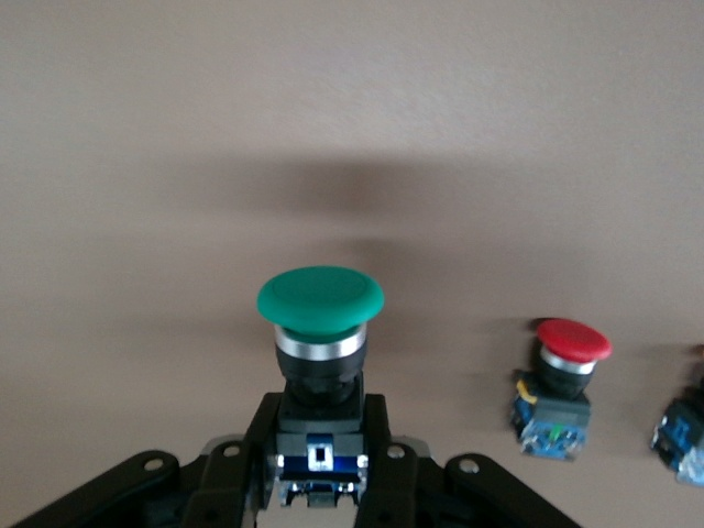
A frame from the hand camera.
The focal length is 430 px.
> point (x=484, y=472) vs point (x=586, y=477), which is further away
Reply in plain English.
Point (x=586, y=477) is further away.
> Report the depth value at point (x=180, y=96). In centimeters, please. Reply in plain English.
23.1 cm or so.
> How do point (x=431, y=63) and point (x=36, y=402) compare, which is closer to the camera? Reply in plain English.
Point (x=431, y=63) is closest.
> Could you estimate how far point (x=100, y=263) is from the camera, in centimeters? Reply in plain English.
Its depth is about 26.0 cm.
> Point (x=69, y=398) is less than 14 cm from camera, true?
nope
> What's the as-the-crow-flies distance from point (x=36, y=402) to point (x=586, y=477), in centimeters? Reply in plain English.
Looks like 38.0 cm.
